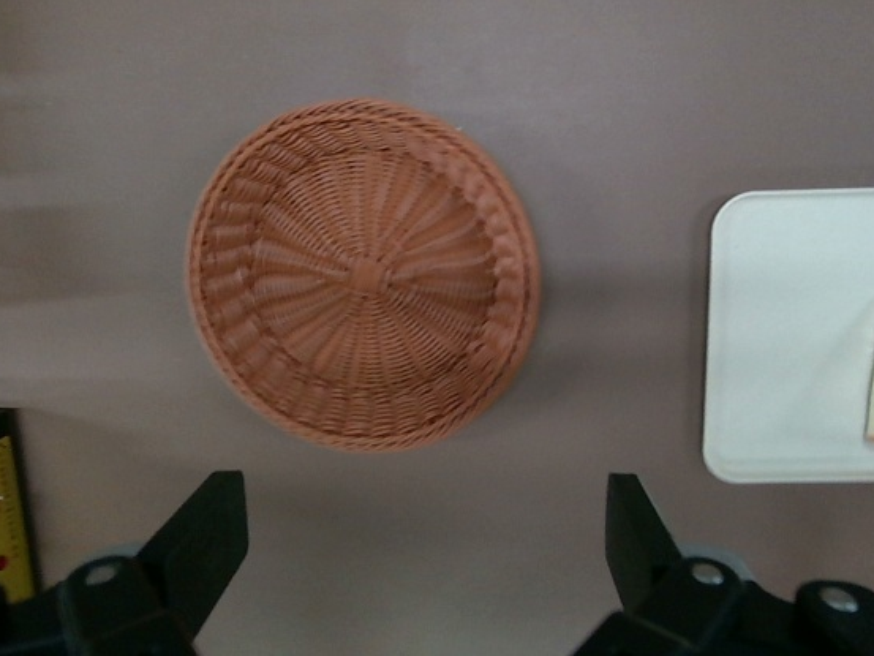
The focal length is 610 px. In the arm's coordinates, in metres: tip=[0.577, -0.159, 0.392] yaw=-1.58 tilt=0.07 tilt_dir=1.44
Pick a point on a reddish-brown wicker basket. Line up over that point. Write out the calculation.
Reddish-brown wicker basket: pixel (362, 272)
Spot straight below the gripper: (489, 277)
Error right in the image ≈ -0.111 m
Error up in the image ≈ 0.004 m
Image right, in the arm's axes = (cos(yaw), sin(yaw)) = (cos(-1.58), sin(-1.58)) = (-0.009, -1.000)
Image up, in the arm's axes = (-sin(yaw), cos(yaw)) = (1.000, -0.009)
Move = error right × image right + error up × image up = -0.111 × (-0.009, -1.000) + 0.004 × (1.000, -0.009) = (0.005, 0.111) m
New position = tip + move = (0.577, -0.159) + (0.005, 0.111) = (0.582, -0.048) m
Distance to move = √(0.005² + 0.111²) = 0.111 m
Already lined up (within 0.02 m)? 0.111 ≥ 0.02, so no
